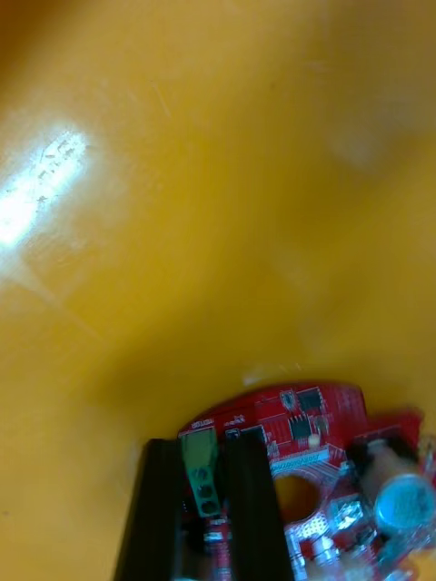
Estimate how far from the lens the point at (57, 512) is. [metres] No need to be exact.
0.11 meters.
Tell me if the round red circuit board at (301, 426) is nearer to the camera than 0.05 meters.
No.
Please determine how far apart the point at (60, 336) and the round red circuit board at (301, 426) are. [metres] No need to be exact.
0.07 meters.
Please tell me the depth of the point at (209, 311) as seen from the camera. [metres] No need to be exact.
0.09 meters.
